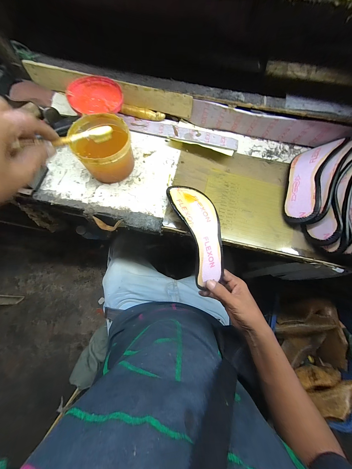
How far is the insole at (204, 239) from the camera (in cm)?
34.7
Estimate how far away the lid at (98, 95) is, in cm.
36.5
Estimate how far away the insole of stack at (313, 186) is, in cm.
36.6
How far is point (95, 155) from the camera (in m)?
0.32
